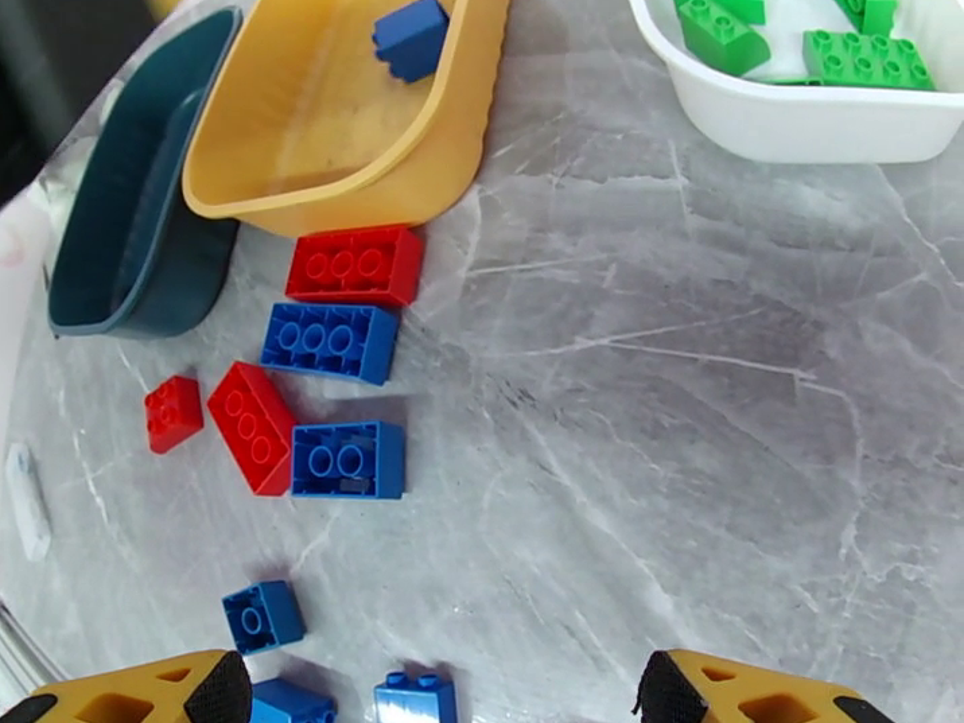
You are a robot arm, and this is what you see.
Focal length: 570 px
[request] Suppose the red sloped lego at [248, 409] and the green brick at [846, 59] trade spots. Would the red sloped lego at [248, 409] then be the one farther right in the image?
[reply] yes
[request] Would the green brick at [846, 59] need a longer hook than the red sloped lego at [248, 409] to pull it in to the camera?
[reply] no
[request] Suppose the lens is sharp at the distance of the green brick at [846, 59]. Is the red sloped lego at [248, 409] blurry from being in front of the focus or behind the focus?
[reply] behind the focus
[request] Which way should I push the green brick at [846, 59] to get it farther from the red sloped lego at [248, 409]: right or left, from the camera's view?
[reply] right
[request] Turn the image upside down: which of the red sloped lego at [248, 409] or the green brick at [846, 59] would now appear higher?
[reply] the red sloped lego
